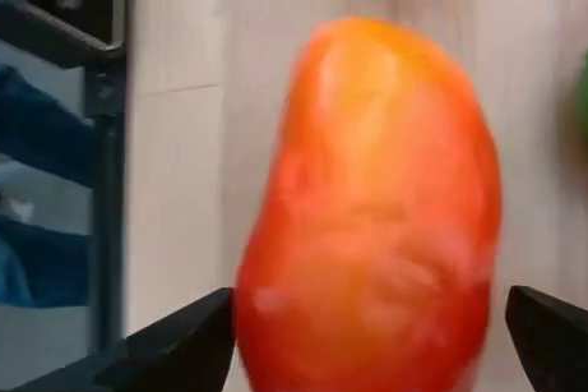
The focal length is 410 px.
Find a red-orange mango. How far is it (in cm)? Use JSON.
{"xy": [369, 230], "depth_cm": 8.4}
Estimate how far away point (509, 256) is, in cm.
12.7
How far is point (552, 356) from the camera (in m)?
0.087
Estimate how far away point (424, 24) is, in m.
0.138
